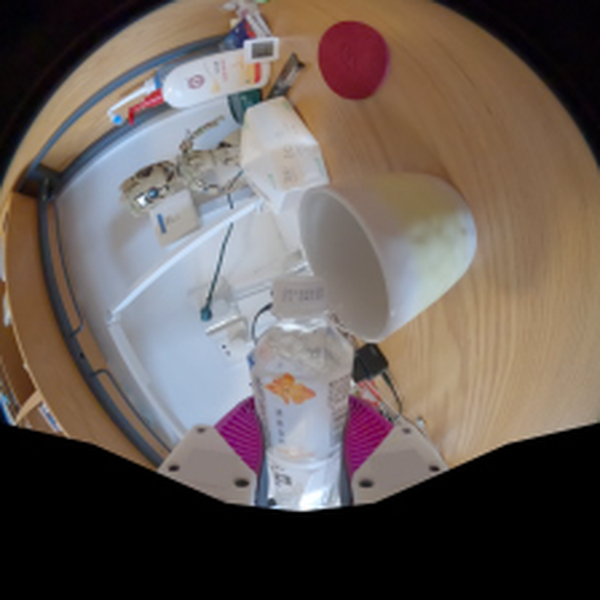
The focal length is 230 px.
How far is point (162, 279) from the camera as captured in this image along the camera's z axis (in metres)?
0.400

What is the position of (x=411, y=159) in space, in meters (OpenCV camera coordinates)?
(0.076, -0.097, 0.127)

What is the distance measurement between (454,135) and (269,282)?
408mm

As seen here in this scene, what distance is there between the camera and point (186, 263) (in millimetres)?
409

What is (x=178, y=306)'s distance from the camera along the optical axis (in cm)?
41.7

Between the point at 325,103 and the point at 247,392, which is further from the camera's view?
the point at 247,392

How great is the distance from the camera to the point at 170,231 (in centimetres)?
34.8

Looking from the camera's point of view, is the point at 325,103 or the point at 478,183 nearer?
the point at 478,183

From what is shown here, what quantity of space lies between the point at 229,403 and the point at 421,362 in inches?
16.63

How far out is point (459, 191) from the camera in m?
0.107

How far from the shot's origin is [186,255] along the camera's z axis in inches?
15.98

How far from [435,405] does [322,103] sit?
357 mm

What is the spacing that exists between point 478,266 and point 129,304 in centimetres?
54.2

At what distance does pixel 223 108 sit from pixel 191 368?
22.78 inches

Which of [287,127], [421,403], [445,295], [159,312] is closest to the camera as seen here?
[445,295]

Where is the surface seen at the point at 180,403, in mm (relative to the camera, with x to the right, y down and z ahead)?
(-278, 240, 447)

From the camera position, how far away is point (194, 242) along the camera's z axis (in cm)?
34.1

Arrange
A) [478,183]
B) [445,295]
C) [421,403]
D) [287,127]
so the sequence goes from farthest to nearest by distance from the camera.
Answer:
[421,403], [287,127], [445,295], [478,183]

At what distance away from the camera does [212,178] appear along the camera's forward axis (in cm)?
36.3

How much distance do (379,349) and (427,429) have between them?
148 mm

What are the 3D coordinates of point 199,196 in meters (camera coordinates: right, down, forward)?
(-0.191, -0.190, 0.378)

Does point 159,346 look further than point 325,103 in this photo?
Yes

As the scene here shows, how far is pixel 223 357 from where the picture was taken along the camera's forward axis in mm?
458
